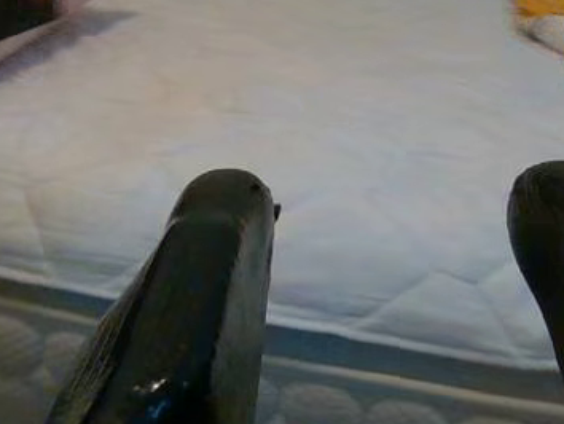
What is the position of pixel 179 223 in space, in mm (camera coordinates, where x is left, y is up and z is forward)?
(12, -1, 81)

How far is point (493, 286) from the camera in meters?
0.471

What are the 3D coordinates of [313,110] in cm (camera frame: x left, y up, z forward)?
(-3.3, 10.4, 65.5)

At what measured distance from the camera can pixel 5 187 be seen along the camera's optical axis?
537 mm

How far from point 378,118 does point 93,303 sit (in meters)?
0.320

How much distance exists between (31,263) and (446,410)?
333mm

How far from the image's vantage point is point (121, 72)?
692 millimetres

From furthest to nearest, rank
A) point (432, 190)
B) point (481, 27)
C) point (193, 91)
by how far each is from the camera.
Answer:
point (481, 27)
point (193, 91)
point (432, 190)

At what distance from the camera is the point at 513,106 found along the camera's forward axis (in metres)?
0.688

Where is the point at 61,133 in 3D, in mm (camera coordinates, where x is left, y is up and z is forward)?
(192, 71, 585)

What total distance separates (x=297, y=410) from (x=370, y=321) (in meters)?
0.102

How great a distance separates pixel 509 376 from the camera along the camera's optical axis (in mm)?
461

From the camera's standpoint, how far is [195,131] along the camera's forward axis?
606 millimetres

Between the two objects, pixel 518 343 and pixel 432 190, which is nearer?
pixel 518 343

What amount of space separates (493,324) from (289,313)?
148 millimetres

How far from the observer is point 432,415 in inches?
19.30

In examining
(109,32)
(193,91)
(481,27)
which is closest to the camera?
(193,91)

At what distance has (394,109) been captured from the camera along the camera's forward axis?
26.28 inches

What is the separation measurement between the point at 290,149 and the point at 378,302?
17.9 centimetres

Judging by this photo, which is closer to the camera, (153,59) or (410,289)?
(410,289)

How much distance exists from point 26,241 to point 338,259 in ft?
0.785

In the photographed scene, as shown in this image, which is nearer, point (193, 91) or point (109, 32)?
point (193, 91)

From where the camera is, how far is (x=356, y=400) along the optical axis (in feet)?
1.650
